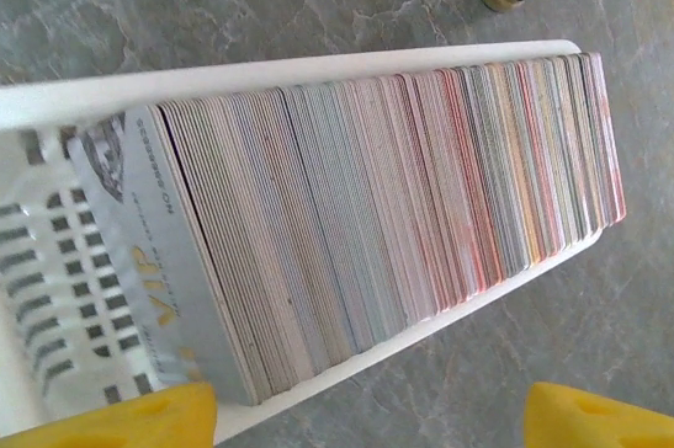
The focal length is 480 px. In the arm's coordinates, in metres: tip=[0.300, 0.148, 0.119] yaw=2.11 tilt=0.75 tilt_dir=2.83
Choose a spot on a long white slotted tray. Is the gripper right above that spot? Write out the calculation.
Long white slotted tray: pixel (46, 291)
Spot straight below the gripper: (270, 353)
Error right in the image ~ -0.051 m
Error up in the image ~ 0.016 m
Image right, in the arm's axes = (cos(yaw), sin(yaw)) = (cos(2.11), sin(2.11)) = (-0.513, 0.858)
Image up, in the arm's axes = (-sin(yaw), cos(yaw)) = (-0.858, -0.513)
Move = error right * image right + error up * image up = -0.051 * (-0.513, 0.858) + 0.016 * (-0.858, -0.513) = (0.012, -0.052) m
New position = tip + move = (0.300, 0.148) + (0.012, -0.052) = (0.312, 0.096) m
Length of the move = sqrt(0.012**2 + (-0.052)**2) = 0.053 m
Lined up (within 0.02 m)? 0.053 >= 0.02, so no
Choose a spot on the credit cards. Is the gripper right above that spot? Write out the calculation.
Credit cards: pixel (391, 217)
Spot straight below the gripper: (270, 353)
Error right in the image ~ 0.042 m
Error up in the image ~ 0.039 m
Image right, in the arm's axes = (cos(yaw), sin(yaw)) = (cos(2.11), sin(2.11)) = (-0.513, 0.858)
Image up, in the arm's axes = (-sin(yaw), cos(yaw)) = (-0.858, -0.513)
Move = error right * image right + error up * image up = 0.042 * (-0.513, 0.858) + 0.039 * (-0.858, -0.513) = (-0.055, 0.016) m
New position = tip + move = (0.300, 0.148) + (-0.055, 0.016) = (0.245, 0.164) m
Length of the move = sqrt((-0.055)**2 + 0.016**2) = 0.057 m
Lined up (within 0.02 m)? 0.057 >= 0.02, so no
